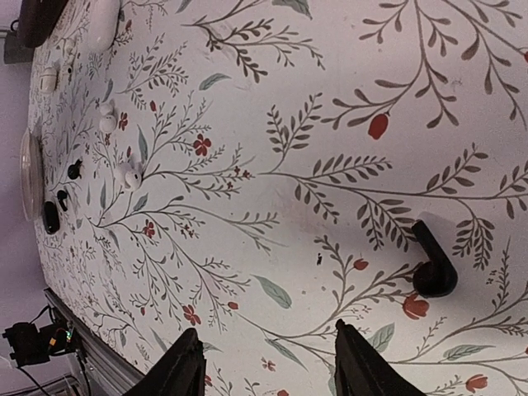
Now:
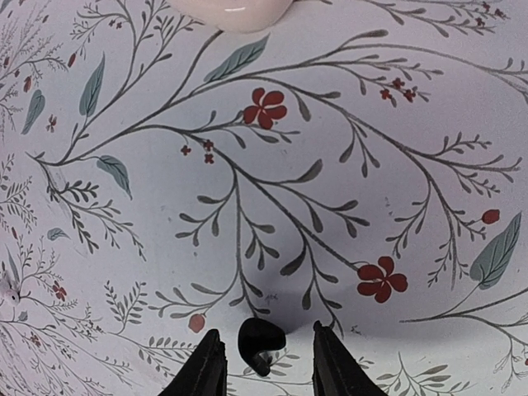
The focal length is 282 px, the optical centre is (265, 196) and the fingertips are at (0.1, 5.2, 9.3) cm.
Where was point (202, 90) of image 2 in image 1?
out of view
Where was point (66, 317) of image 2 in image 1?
[202, 175]
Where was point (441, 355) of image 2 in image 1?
out of view
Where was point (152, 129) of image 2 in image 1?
out of view
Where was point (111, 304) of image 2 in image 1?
[272, 133]
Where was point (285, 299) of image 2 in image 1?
[469, 83]
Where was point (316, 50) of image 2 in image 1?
out of view
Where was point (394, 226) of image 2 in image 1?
out of view
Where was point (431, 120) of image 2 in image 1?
out of view
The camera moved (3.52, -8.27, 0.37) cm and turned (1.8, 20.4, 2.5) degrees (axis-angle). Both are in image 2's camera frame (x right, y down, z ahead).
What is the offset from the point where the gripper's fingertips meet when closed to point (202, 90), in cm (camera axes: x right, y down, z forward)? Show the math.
Same point in image 1: out of view, so can't triangulate
Depth ~ 10.2 cm
Right of the camera ~ -2.4 cm
Down from the camera ~ -4.1 cm
Offset = (right, down, depth) - fingertips = (-2.4, -4.1, 10.2) - (0.1, 5.2, 9.3) = (-2.5, -9.3, 0.9) cm
Between the fingers? no
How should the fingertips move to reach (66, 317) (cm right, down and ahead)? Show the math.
Same point in image 1: (202, 175)
Lens distortion: too large to triangulate
Depth ~ 13.9 cm
Right of the camera ~ -12.8 cm
Down from the camera ~ 7.8 cm
Offset = (right, down, depth) - fingertips = (-12.8, 7.8, 13.9) - (0.1, 5.2, 9.3) = (-12.9, 2.6, 4.6) cm
Between the fingers? no
